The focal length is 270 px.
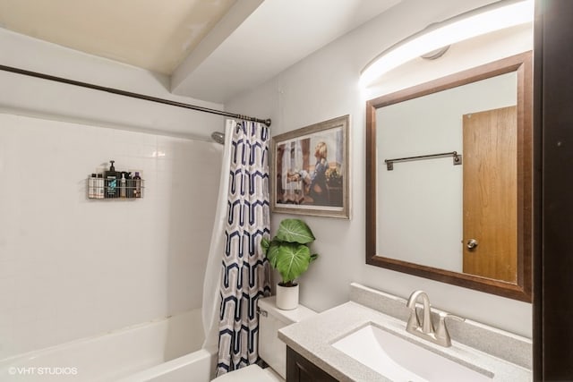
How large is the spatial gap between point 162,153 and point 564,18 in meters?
2.38

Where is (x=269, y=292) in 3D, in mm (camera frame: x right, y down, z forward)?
(-125, 728, 1923)

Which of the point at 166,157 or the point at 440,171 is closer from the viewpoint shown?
the point at 440,171

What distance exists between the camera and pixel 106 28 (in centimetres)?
168

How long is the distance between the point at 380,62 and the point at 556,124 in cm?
99

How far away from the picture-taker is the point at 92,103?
1984 millimetres

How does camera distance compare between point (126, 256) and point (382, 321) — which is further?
point (126, 256)

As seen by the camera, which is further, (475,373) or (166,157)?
(166,157)

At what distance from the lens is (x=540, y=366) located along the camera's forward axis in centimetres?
32

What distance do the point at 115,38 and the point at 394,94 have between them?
1.81 meters

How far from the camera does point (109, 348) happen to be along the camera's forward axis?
196cm

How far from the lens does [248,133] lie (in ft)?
6.25

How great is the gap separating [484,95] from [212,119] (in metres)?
2.15

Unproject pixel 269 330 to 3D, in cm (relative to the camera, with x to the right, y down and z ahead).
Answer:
(-11, 85, 164)

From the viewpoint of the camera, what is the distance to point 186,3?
1.44 meters

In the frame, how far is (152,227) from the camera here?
2.21 metres

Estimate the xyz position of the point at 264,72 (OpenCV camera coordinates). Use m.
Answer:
(-0.16, -0.85, 1.92)

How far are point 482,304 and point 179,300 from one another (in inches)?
86.0

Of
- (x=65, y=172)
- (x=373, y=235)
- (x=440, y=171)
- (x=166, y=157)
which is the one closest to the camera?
(x=440, y=171)

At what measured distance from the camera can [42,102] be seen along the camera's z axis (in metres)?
1.82

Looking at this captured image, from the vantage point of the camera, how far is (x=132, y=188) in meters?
2.07

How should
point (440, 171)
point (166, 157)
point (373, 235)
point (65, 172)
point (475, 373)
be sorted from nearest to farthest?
1. point (475, 373)
2. point (440, 171)
3. point (373, 235)
4. point (65, 172)
5. point (166, 157)

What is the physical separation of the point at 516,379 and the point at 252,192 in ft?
5.07
